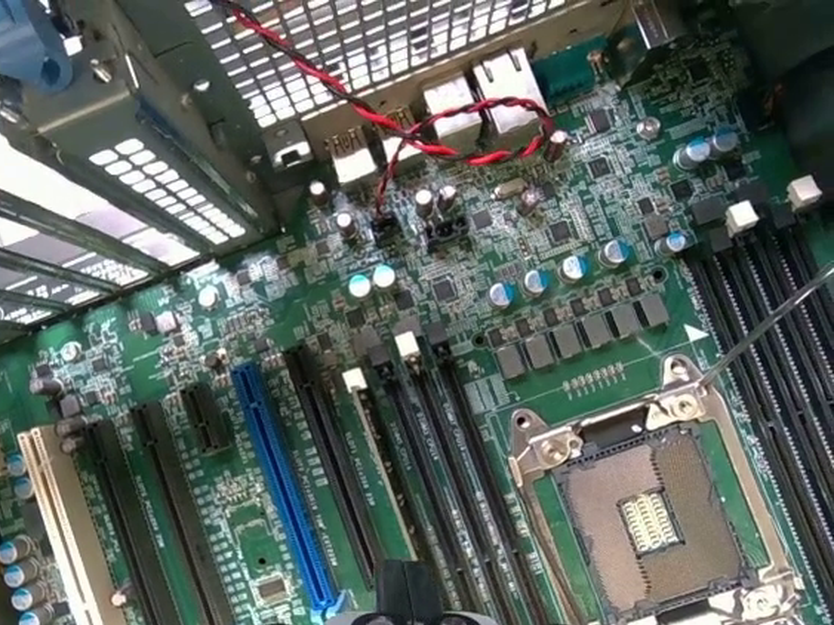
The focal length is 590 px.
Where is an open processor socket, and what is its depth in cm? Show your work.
Location: (643, 520)
Opposite edges: (548, 571), (760, 492)
Size in pixels = √((760 - 548)² + (571 - 492)²) = 226 px
True size ≈ 7.7 cm
Depth = focal length × true size / size in pixels = 590 × 7.7 / 226 = 20.1 cm
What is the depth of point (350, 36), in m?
0.151
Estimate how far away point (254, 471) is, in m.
0.217
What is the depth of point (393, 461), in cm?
21.1
